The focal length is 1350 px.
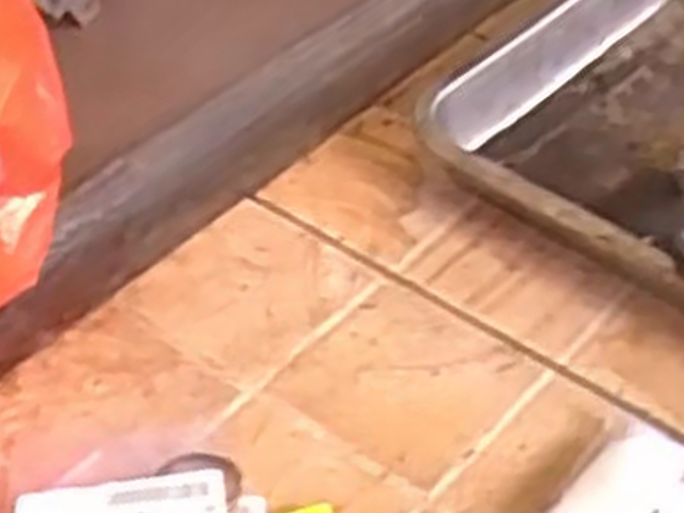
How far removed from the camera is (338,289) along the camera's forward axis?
68.1 centimetres

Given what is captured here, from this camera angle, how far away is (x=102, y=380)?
25.19 inches

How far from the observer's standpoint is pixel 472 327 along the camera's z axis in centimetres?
66.0

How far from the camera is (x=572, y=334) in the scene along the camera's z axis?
0.652 meters

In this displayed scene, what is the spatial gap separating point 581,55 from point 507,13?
0.252ft

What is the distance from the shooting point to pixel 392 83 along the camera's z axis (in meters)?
0.800

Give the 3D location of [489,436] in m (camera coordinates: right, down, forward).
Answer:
(0.067, 0.081, 0.609)

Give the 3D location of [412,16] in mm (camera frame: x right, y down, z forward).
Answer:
(45, -151, 844)

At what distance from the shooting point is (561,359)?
64.3 cm

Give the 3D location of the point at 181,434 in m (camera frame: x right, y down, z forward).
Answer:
(-0.071, 0.079, 0.612)

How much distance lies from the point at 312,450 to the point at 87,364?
0.120 m

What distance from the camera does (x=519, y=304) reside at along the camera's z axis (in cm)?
66.8

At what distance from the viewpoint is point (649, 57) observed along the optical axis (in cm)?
82.0

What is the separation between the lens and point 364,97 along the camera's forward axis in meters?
0.794
